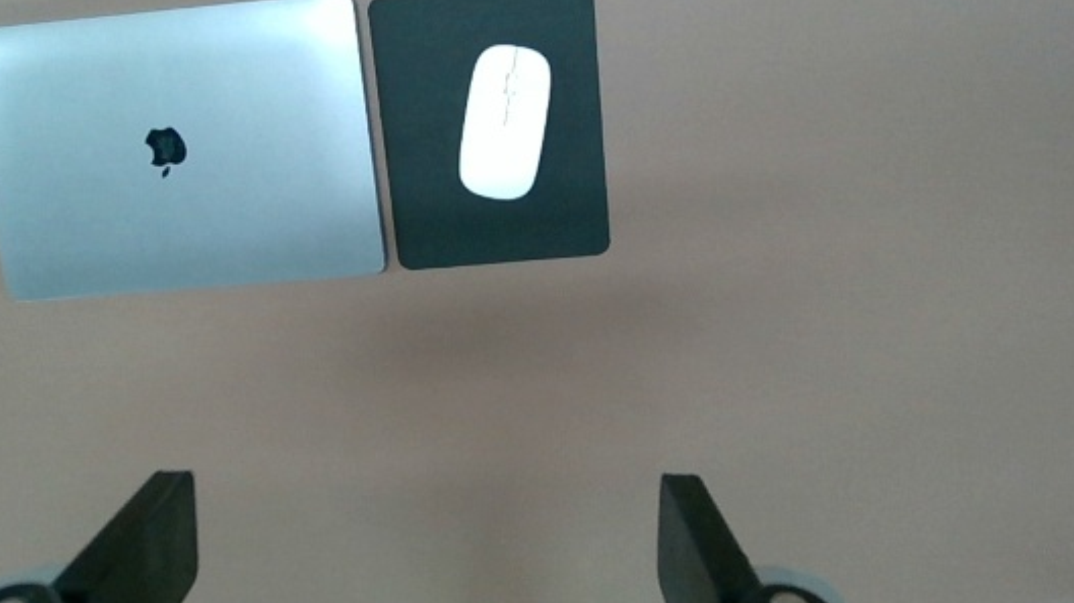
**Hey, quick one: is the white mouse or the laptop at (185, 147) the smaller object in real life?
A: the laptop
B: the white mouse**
B

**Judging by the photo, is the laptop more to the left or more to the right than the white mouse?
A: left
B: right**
A

